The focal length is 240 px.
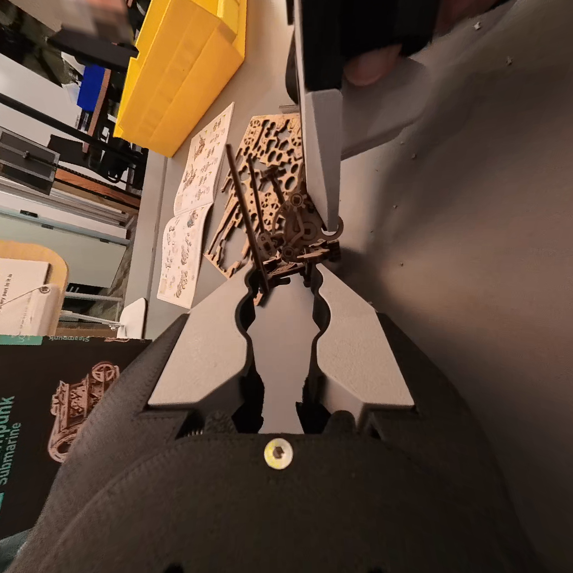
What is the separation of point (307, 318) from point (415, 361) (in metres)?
0.113

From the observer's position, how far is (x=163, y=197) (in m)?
0.503

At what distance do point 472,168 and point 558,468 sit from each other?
13.6cm

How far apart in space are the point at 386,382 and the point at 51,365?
1.301 ft

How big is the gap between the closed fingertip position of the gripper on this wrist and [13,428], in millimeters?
356

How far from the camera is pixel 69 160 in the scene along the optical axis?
103.10 inches

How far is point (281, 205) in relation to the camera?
0.137 meters

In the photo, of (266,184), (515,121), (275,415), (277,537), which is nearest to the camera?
(277,537)

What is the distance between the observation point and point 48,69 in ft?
15.093

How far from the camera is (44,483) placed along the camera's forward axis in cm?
26.4

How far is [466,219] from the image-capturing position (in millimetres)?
125

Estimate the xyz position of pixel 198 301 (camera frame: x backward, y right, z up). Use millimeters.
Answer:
(-313, -115, -20)

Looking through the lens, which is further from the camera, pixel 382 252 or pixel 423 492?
pixel 382 252

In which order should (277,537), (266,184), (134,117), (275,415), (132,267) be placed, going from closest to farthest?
(277,537) → (275,415) → (266,184) → (134,117) → (132,267)

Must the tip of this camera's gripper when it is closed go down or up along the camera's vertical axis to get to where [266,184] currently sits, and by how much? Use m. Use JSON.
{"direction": "up", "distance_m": 0.093}

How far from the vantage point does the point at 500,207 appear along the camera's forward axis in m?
0.116

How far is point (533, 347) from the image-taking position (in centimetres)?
10.0

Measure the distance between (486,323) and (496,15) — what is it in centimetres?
17.0

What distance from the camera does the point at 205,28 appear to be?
1.015 ft

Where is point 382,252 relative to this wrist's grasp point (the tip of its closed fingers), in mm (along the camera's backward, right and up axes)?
(0, 62, 8)

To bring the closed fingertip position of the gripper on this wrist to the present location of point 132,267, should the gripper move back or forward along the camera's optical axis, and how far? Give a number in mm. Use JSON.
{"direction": "forward", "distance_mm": 426}

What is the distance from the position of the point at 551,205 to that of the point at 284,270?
0.416 ft

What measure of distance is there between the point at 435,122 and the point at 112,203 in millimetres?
2888

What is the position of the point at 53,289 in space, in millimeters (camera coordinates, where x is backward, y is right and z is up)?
(-353, -342, -5)

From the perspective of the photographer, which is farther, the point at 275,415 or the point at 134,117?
the point at 134,117

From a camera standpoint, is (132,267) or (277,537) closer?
(277,537)

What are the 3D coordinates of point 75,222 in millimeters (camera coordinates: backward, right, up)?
(-3413, -2989, 913)
